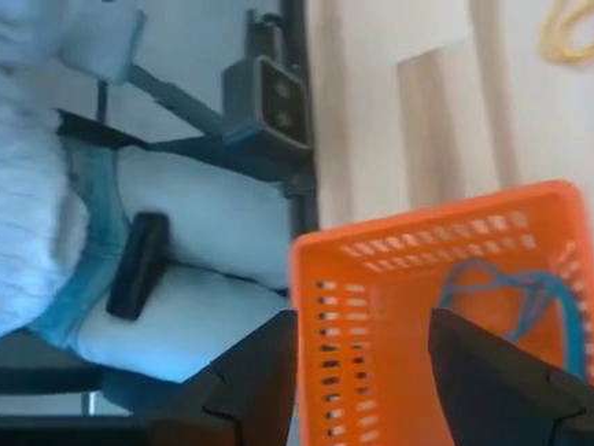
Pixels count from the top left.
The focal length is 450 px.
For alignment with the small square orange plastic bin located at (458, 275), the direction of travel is right.
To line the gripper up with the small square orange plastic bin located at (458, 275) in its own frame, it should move 2 in to the right and 1 in down.
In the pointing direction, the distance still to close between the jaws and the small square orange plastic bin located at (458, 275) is 4 in.
